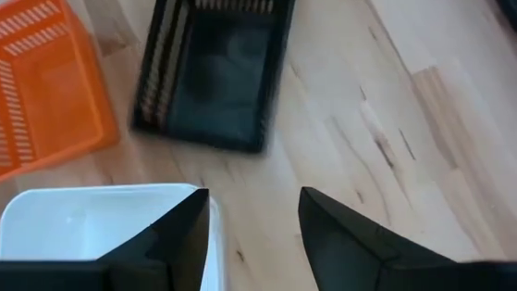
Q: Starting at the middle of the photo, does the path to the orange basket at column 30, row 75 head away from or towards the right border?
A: away from
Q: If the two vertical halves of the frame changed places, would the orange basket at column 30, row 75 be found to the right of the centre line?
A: yes
